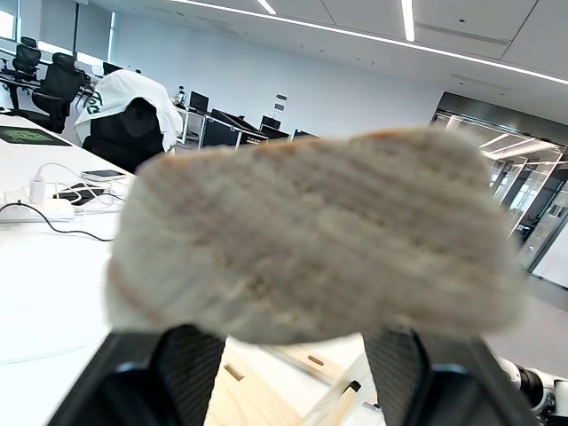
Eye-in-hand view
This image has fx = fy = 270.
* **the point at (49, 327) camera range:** 41.1cm.
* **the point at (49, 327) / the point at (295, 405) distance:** 39.8cm.
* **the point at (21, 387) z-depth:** 32.6cm.
